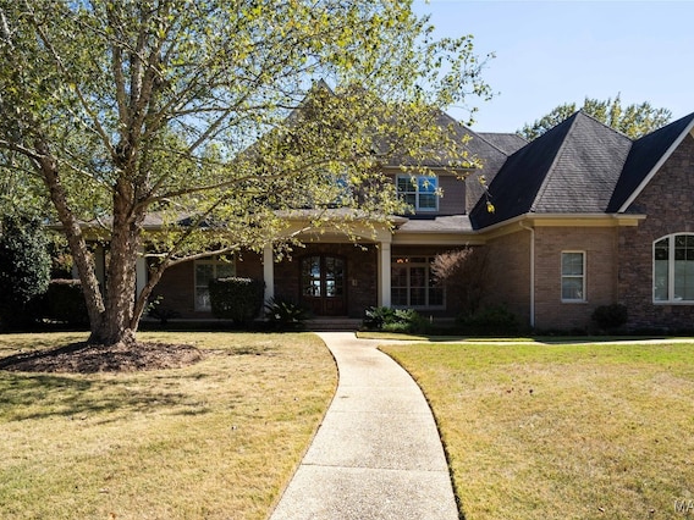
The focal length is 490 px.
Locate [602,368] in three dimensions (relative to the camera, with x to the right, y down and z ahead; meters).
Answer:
(4.49, 1.90, 8.47)

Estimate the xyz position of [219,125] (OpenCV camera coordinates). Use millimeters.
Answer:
(-2280, -2416, 8865)

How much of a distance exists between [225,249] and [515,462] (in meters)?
8.12

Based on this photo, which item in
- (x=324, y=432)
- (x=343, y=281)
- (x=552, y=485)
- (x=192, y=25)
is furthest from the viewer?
(x=343, y=281)

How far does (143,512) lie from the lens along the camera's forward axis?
3486 mm

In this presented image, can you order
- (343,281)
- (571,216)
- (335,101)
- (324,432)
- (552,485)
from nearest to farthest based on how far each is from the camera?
(552,485)
(324,432)
(335,101)
(571,216)
(343,281)

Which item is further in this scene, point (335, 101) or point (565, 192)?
point (565, 192)

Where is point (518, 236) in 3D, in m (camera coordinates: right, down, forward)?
(5.62, -0.78, 15.90)

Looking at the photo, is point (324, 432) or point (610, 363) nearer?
point (324, 432)

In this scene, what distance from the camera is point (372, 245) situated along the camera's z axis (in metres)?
18.5

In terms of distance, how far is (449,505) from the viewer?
142 inches

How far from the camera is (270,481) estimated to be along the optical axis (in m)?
3.94

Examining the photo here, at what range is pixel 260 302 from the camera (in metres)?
16.0

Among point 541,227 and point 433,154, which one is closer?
point 433,154

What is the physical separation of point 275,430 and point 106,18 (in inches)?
243

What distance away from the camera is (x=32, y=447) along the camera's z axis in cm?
476

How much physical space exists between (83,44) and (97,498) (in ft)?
21.3

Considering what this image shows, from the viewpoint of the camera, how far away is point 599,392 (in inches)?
261

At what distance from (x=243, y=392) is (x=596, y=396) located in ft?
15.7

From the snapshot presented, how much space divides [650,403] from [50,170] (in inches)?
399

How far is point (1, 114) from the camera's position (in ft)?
24.8

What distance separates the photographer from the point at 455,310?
19.0 metres

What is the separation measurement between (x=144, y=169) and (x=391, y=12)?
15.8 ft
